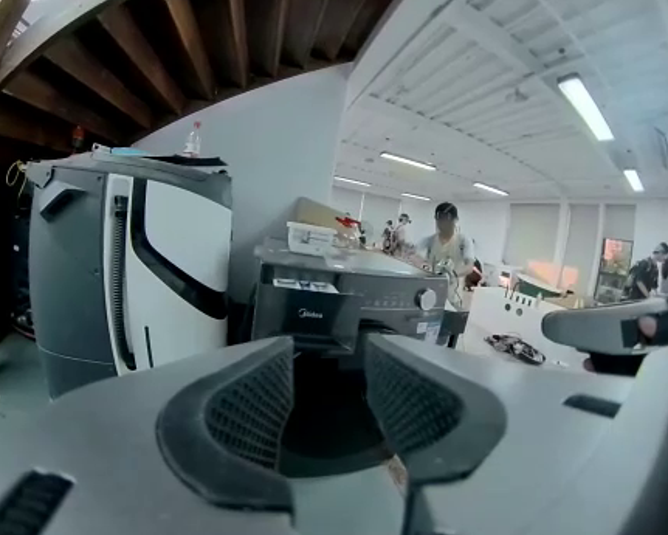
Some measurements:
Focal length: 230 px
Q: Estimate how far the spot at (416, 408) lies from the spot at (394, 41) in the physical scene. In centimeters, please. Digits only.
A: 197.9
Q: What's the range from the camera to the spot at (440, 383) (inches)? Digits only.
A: 3.1
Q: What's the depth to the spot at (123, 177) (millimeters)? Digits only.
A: 452
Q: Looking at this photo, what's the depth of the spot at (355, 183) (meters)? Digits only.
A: 5.108
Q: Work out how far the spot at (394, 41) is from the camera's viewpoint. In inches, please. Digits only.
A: 45.2
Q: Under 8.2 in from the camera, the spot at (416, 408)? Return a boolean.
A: True
